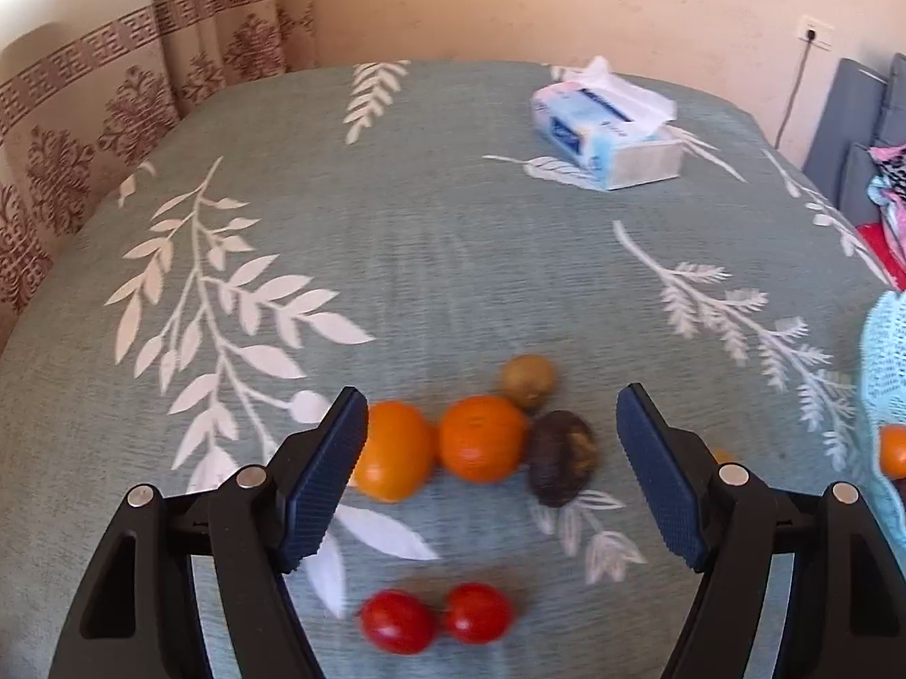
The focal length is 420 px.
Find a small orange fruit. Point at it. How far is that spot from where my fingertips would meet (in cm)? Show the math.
Where the fingertips would meet: pixel (491, 391), depth ≈ 13.1 cm
Small orange fruit: pixel (483, 432), depth ≈ 16.3 cm
Forward = object depth - fingertip depth = 16.3 - 13.1 = 3.2 cm
Right of the fingertips ≈ -0.3 cm
Down from the fingertips ≈ 2.6 cm
Total distance = sqrt(forward^2 + right^2 + down^2) = sqrt(3.2^2 + (-0.3)^2 + 2.6^2) = 4.1 cm
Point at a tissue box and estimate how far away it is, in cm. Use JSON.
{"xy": [582, 121], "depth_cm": 33.5}
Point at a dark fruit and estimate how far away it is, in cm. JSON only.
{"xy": [562, 451], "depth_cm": 15.5}
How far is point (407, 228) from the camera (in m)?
0.286
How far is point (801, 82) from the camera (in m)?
1.027
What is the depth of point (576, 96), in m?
0.361
